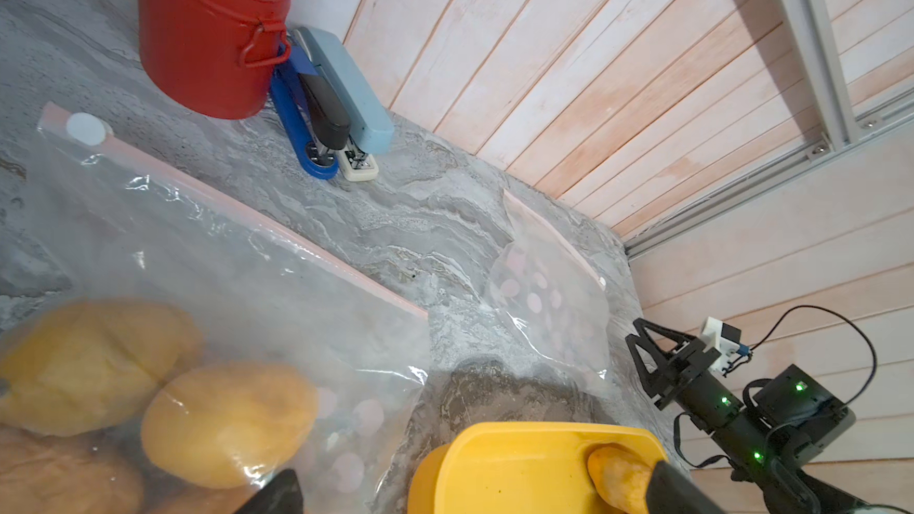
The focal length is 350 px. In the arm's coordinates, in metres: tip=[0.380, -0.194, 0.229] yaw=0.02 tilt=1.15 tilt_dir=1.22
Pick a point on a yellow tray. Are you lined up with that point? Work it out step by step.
Yellow tray: at (508, 511)
Spot straight below the gripper: (283, 497)
Gap right in the image ≈ 0.205 m
Gap up in the image ≈ -0.008 m
Image right, in the arm's axes = (cos(yaw), sin(yaw)) = (cos(0.02), sin(0.02)) = (1.000, 0.020)
Image up, in the arm's axes = (-sin(yaw), cos(yaw)) = (-0.020, 1.000)
Move = gap right * image right + gap up * image up = 0.205 * (1.000, 0.020) + (-0.008) * (-0.020, 1.000) = (0.205, -0.004) m
Goal = tip + move = (0.380, -0.194) + (0.205, -0.004) = (0.585, -0.198) m
Length of the move = sqrt(0.205^2 + (-0.004)^2) = 0.205 m
Lined up (within 0.02 m)? 0.205 >= 0.02, so no
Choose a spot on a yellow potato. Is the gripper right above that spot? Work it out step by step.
Yellow potato: at (228, 420)
Spot straight below the gripper: (283, 497)
Gap right in the image ≈ -0.050 m
Gap up in the image ≈ 0.028 m
Image right, in the arm's axes = (cos(yaw), sin(yaw)) = (cos(0.02), sin(0.02)) = (1.000, 0.020)
Image up, in the arm's axes = (-sin(yaw), cos(yaw)) = (-0.020, 1.000)
Move = gap right * image right + gap up * image up = -0.050 * (1.000, 0.020) + 0.028 * (-0.020, 1.000) = (-0.051, 0.027) m
Goal = tip + move = (0.380, -0.194) + (-0.051, 0.027) = (0.329, -0.167) m
Length of the move = sqrt((-0.051)^2 + 0.027^2) = 0.058 m
Lined up (within 0.02 m)? 0.058 >= 0.02, so no
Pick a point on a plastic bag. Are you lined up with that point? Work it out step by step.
Plastic bag: at (218, 374)
Spot straight below the gripper: (283, 497)
Gap right in the image ≈ -0.061 m
Gap up in the image ≈ 0.050 m
Image right, in the arm's axes = (cos(yaw), sin(yaw)) = (cos(0.02), sin(0.02)) = (1.000, 0.020)
Image up, in the arm's axes = (-sin(yaw), cos(yaw)) = (-0.020, 1.000)
Move = gap right * image right + gap up * image up = -0.061 * (1.000, 0.020) + 0.050 * (-0.020, 1.000) = (-0.062, 0.049) m
Goal = tip + move = (0.380, -0.194) + (-0.062, 0.049) = (0.318, -0.145) m
Length of the move = sqrt((-0.062)^2 + 0.049^2) = 0.079 m
Lined up (within 0.02 m)? 0.079 >= 0.02, so no
